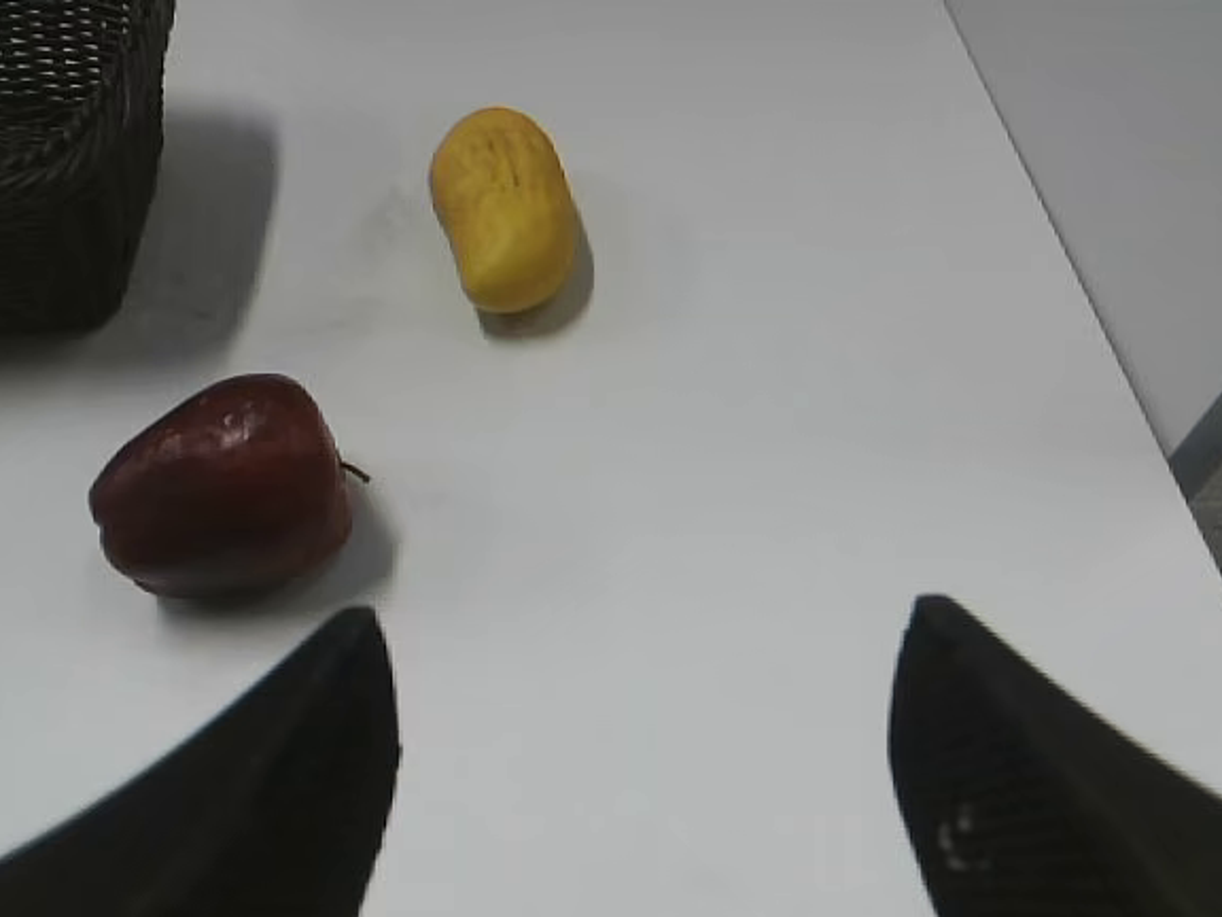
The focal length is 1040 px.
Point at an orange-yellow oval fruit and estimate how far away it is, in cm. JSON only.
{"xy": [505, 206], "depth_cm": 47.0}
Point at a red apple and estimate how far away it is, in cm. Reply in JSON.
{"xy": [223, 487], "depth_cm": 35.3}
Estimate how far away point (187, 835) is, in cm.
7.4
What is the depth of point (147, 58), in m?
0.449
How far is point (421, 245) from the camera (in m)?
0.527
